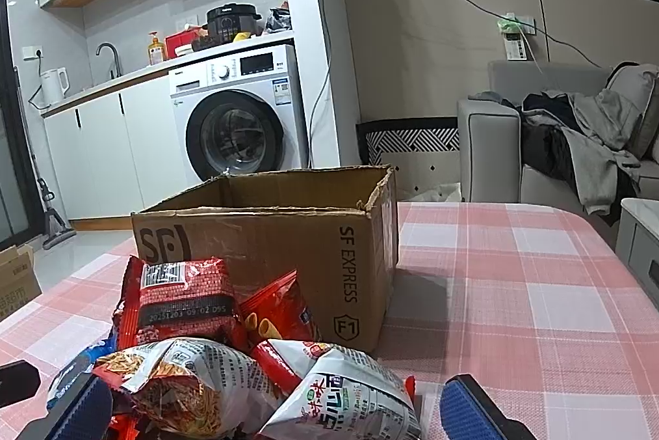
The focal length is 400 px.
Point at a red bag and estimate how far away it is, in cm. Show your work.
Position in the image: (277, 312)
Endpoints: (246, 327), (306, 305)
Apparent size = √((306 - 246)² + (327 - 305)²) = 64 px
True size ≈ 4.2 cm
Distance from the camera = focal length × true size / apparent size = 400 × 4.2 / 64 = 26.2 cm
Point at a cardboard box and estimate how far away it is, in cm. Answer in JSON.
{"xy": [320, 224], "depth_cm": 26.6}
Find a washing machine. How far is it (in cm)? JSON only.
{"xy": [237, 103], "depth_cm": 182.5}
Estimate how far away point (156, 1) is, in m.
2.320
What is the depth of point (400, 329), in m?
0.323
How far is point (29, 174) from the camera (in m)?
2.581
